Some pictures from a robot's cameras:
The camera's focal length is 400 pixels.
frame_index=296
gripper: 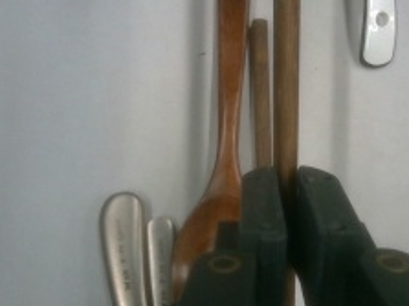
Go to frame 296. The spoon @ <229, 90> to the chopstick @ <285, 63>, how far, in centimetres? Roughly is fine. 8cm
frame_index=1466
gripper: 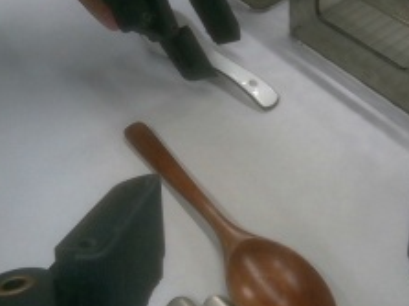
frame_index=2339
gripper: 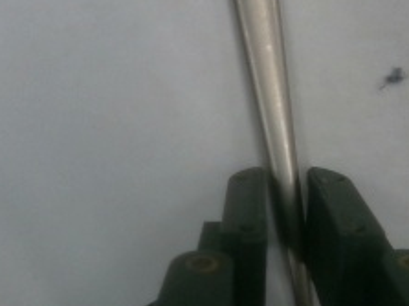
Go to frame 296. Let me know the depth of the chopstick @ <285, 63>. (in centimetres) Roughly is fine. 10cm
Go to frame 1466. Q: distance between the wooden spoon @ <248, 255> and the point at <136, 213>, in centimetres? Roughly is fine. 12cm
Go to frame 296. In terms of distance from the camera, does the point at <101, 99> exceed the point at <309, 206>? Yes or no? yes
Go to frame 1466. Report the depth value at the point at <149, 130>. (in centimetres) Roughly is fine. 27cm
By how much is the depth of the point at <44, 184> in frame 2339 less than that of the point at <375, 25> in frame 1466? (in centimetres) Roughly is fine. 17cm
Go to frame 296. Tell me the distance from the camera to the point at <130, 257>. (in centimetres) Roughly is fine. 17cm
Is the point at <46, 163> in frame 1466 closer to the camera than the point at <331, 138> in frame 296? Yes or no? no
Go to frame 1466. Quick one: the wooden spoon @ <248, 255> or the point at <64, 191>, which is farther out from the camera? the point at <64, 191>
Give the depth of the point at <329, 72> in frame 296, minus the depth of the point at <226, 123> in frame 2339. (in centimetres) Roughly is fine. 7cm
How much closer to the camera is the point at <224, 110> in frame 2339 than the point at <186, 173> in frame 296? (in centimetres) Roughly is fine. 7cm
